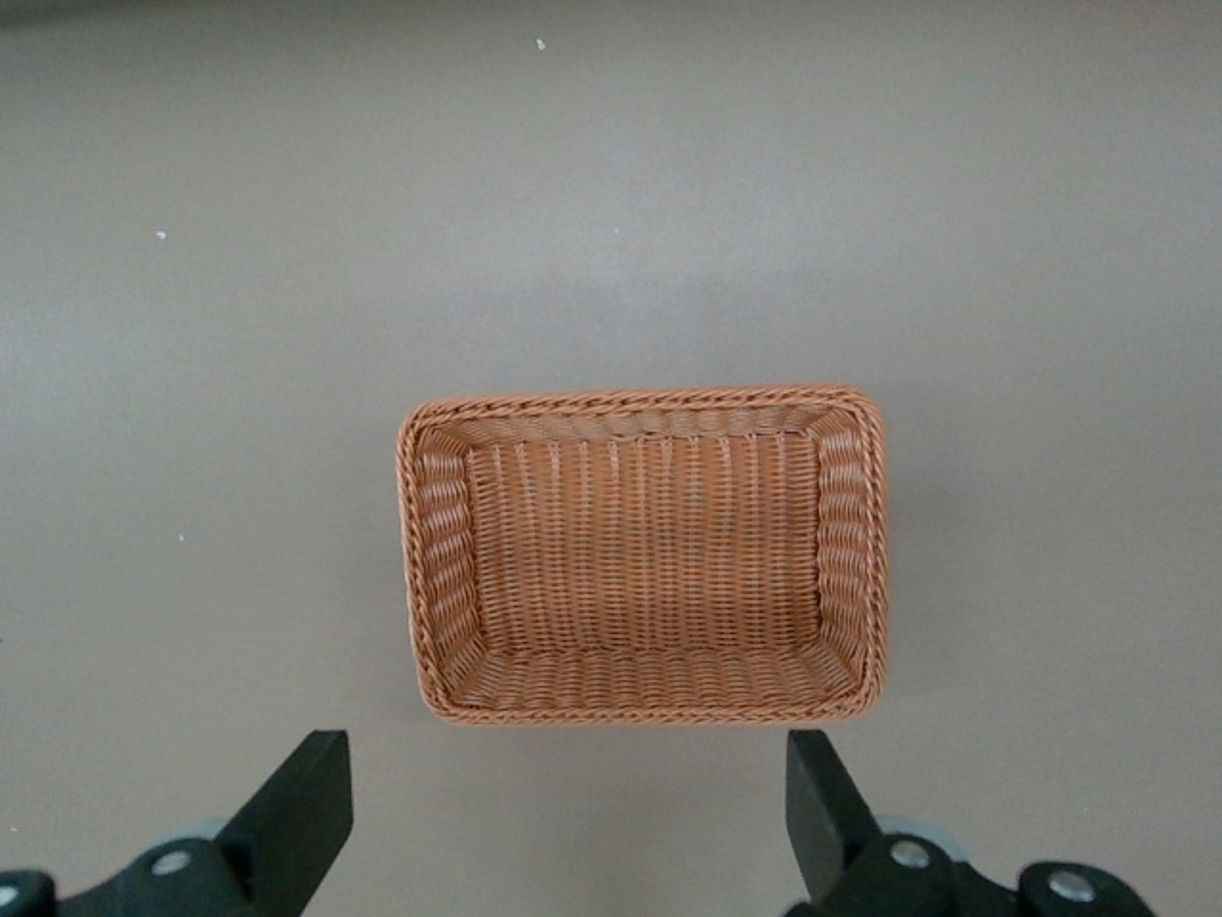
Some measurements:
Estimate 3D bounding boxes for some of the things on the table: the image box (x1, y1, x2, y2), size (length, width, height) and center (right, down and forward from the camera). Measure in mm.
- brown wicker basket: [399, 386, 886, 724]; [336, 238, 64]; [24, 69, 553] mm

